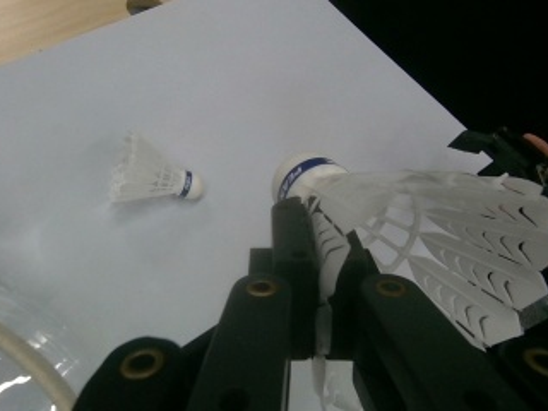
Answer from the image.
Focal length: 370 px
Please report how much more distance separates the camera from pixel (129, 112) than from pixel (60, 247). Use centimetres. 7.2 cm
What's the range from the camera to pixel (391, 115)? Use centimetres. 51.5 cm
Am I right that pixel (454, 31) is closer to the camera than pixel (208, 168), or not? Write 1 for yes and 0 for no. 0
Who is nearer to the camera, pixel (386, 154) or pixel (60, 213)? pixel (60, 213)
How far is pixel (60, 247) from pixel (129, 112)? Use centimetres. 14.9 cm
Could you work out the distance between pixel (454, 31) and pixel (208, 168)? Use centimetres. 52.3 cm
